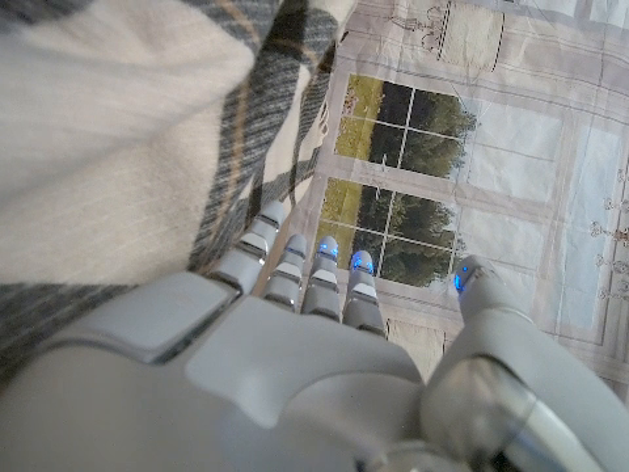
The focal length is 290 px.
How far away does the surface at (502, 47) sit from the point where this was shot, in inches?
About 20.7in.
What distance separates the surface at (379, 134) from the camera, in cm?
Estimated at 54.8cm.
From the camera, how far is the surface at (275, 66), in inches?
Depth: 6.8in.
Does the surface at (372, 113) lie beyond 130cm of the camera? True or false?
false
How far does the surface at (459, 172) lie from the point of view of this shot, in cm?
Maybe 52.0cm.
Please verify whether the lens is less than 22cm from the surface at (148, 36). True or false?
true
